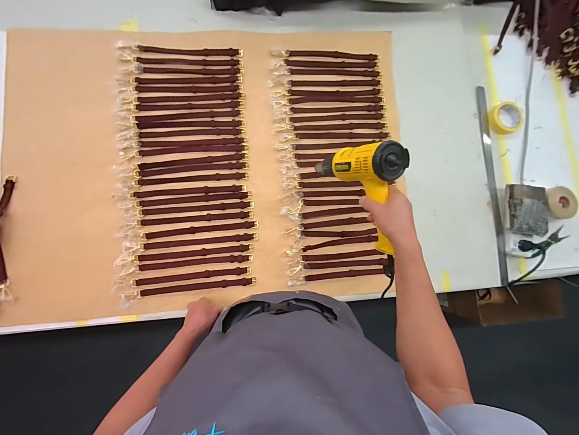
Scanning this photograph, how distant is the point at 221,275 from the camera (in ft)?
2.138

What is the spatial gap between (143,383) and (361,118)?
789 mm

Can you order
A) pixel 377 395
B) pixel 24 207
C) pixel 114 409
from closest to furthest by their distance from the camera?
pixel 377 395
pixel 114 409
pixel 24 207

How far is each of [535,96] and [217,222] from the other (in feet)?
3.598

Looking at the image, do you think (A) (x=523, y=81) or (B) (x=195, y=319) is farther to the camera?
(A) (x=523, y=81)

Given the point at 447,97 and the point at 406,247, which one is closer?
the point at 406,247

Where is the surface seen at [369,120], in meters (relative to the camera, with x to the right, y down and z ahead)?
(0.236, -0.285, 0.738)

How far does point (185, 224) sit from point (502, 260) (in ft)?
2.974

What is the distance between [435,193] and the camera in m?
0.730

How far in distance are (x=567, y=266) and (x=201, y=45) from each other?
49.39 inches

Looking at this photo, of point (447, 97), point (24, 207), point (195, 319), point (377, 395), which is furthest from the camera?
point (447, 97)

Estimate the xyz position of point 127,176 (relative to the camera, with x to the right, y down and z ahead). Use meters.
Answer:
(-0.423, -0.106, 0.651)

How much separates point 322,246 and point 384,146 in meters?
0.342

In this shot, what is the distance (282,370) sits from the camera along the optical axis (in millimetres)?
255

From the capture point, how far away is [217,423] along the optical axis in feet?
0.688

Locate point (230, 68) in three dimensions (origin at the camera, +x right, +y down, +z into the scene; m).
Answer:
(-0.170, -0.429, 0.718)

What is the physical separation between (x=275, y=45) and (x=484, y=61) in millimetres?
695

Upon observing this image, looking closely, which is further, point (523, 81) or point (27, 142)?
point (523, 81)

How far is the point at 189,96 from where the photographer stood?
70.6 cm

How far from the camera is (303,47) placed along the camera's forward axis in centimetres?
74.3

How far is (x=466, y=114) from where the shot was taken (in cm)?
76.8

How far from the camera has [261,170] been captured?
2.292 feet

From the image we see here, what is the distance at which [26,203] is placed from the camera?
2.044 feet
